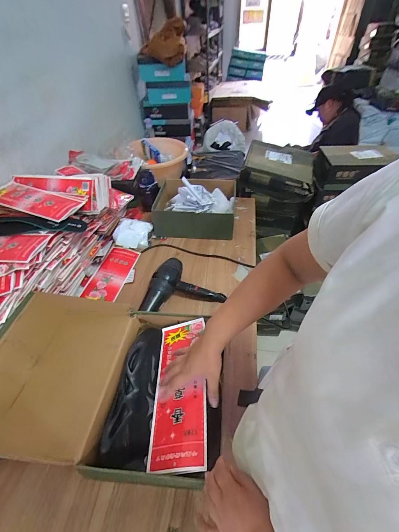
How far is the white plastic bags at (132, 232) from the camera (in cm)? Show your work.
Opposite edges: (112, 233), (150, 233)
True span ~ 15.0 cm
Span in the image = 150 - 112 = 38 px
Focal length ~ 250 px
Depth = focal length * true span / span in the image = 250 * 15.0 / 38 = 98.7 cm
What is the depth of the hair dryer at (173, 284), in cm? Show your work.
Opposite edges: (139, 309), (226, 297)
True span ~ 28.6 cm
Span in the image = sqrt((226 - 139)**2 + (309 - 297)**2) = 88 px
Depth = focal length * true span / span in the image = 250 * 28.6 / 88 = 81.2 cm
